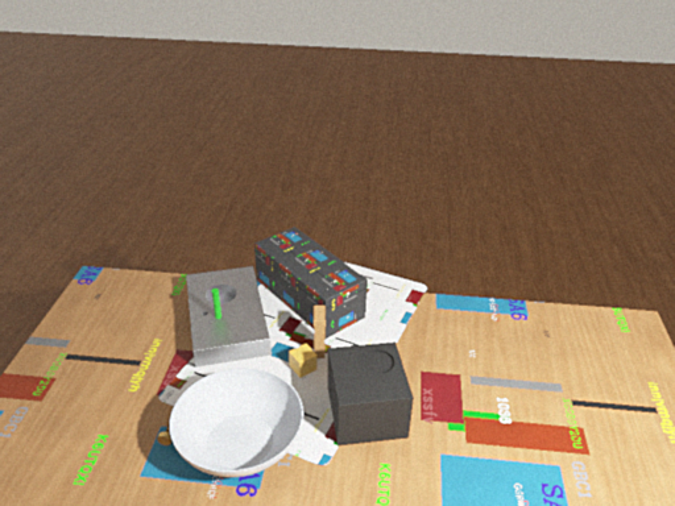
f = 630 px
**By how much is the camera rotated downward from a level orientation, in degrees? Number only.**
35

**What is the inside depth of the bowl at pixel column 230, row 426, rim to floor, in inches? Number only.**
2

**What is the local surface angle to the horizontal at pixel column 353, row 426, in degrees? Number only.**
90

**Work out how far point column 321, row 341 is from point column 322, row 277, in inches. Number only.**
4

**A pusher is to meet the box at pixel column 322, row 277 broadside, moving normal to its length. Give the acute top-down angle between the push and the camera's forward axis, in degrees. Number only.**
51

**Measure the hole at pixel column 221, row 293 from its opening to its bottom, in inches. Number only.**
1

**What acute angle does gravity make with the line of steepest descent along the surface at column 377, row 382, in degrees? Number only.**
90

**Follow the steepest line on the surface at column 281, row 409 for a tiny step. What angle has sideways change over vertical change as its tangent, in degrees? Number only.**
45

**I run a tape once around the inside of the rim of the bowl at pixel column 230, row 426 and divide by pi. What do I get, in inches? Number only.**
6

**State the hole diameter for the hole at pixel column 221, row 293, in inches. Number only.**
2

